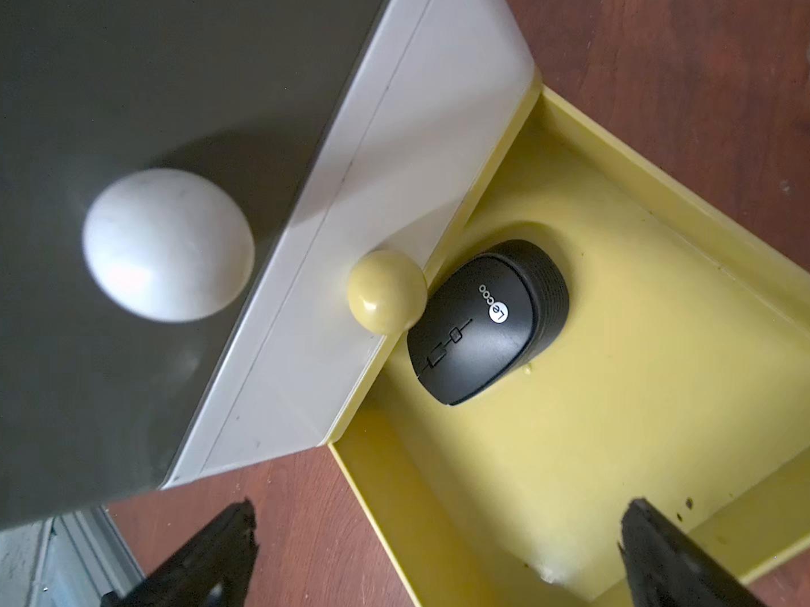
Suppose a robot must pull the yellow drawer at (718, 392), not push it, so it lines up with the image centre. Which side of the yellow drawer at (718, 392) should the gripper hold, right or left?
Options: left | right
left
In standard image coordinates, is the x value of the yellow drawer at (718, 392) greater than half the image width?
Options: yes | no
yes
